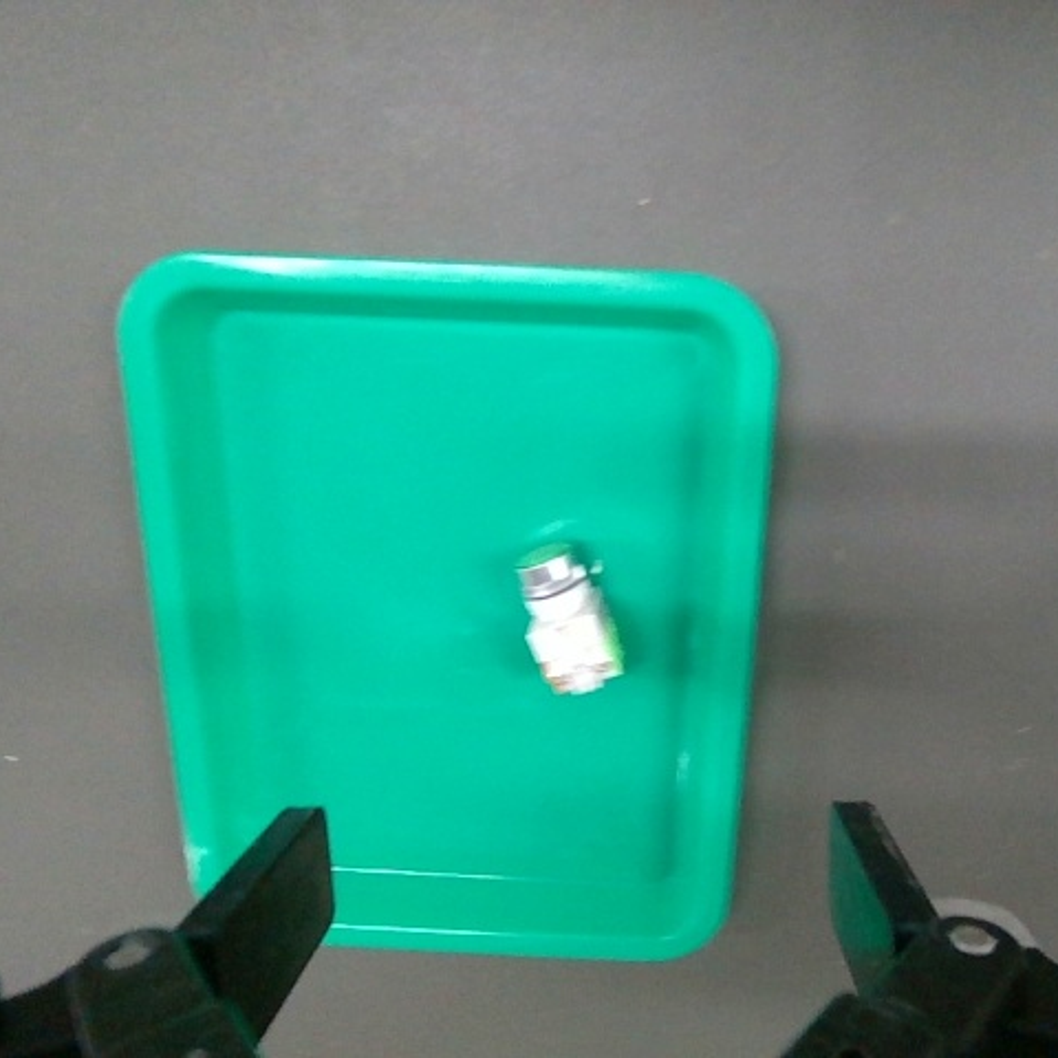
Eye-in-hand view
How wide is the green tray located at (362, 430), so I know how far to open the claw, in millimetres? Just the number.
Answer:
264
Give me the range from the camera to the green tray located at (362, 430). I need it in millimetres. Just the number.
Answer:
377
